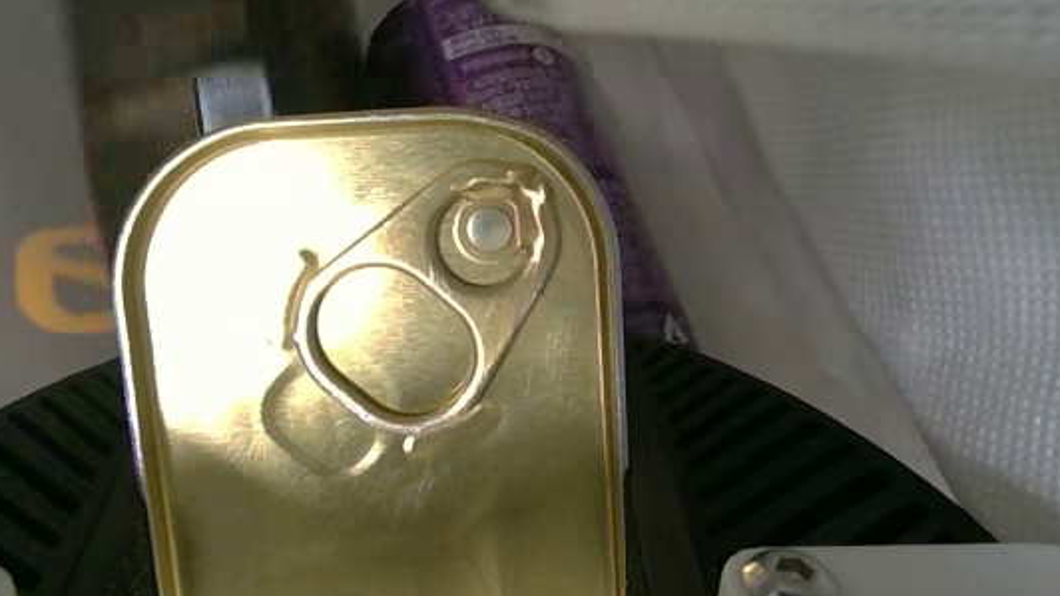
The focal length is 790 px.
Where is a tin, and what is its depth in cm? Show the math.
Location: (397, 483)
Opposite edges: (140, 459), (622, 441)
Apparent span = sqrt((622 - 140)^2 + (459 - 441)^2) = 482 px
Real span ≈ 5.3 cm
Distance from the camera = focal length * real span / apparent span = 790 * 5.3 / 482 = 8.7 cm
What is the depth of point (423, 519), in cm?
8.7
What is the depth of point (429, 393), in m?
0.086
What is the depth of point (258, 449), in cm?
8.6
